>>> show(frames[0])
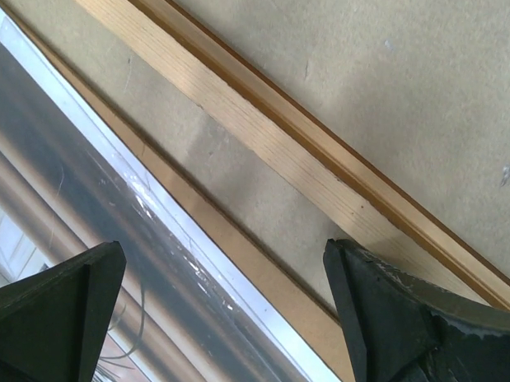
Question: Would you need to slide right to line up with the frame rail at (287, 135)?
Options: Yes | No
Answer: Yes

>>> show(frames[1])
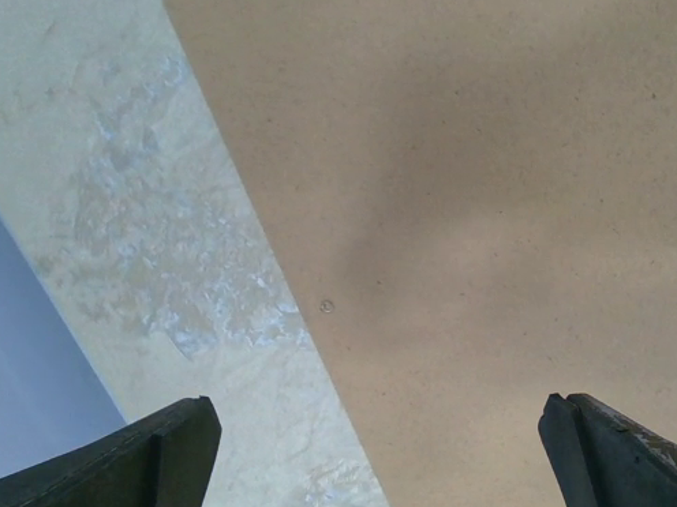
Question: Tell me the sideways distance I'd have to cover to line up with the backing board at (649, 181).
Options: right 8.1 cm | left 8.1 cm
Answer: right 8.1 cm

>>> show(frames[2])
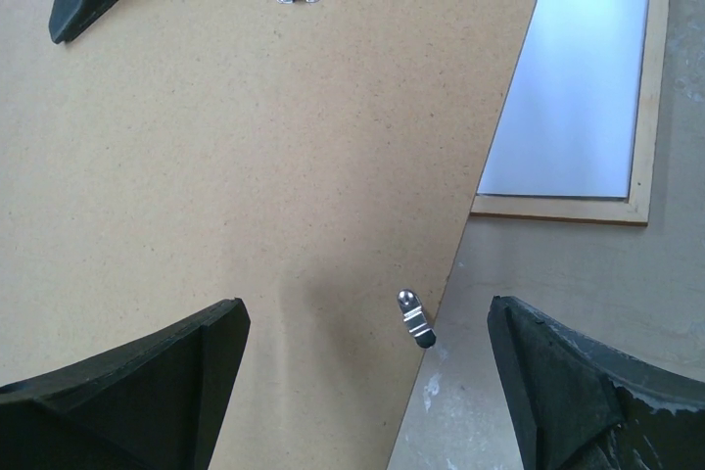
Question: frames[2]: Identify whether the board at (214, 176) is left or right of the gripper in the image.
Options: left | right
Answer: left

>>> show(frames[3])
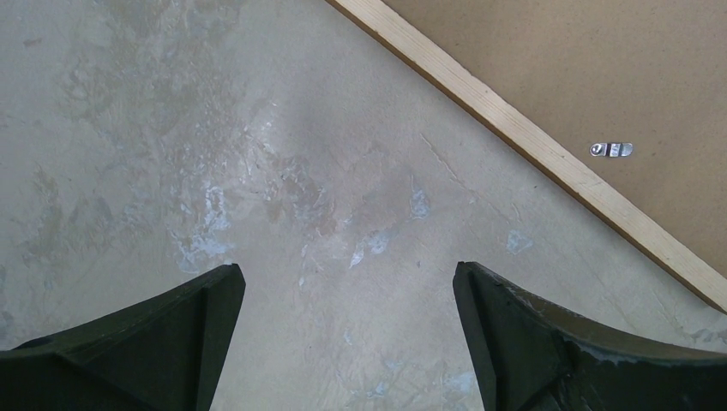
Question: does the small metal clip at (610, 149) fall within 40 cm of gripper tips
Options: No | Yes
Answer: Yes

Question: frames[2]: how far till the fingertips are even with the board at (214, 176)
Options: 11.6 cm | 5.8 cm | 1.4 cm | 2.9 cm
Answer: 5.8 cm

